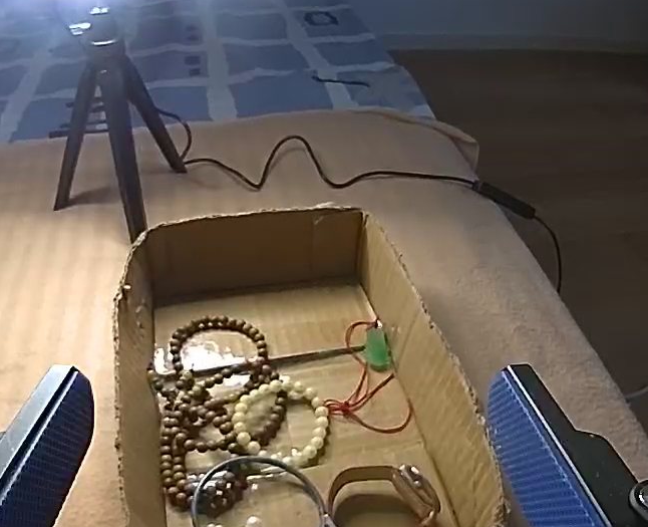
What's the camera depth reading for the tripod at [109, 101]?
A: 79.9 cm
B: 47.0 cm
C: 135.7 cm
D: 27.7 cm
B

Looking at this photo, would you say pixel [523, 19] is nearer to the camera than the tan watch at [390, 511]?
A: No
B: Yes
A

Which is closer: the shallow cardboard box at [399, 287], pixel [23, 430]?
A: pixel [23, 430]
B: the shallow cardboard box at [399, 287]
A

In the actual world, the tripod at [109, 101] is how far from pixel [283, 360]?
A: 25.4 cm
B: 12.2 cm
C: 5.8 cm
D: 53.0 cm
A

What's the z-distance of pixel [566, 280] from the camera?
A: 329.0 cm
B: 98.2 cm
C: 602.1 cm
D: 179.7 cm
B

Which is nearer to us in this shot, pixel [436, 388] or pixel [88, 29]?
A: pixel [88, 29]
B: pixel [436, 388]
B

Which has the lower depth value, pixel [487, 270] or pixel [283, 360]?
A: pixel [487, 270]
B: pixel [283, 360]
B

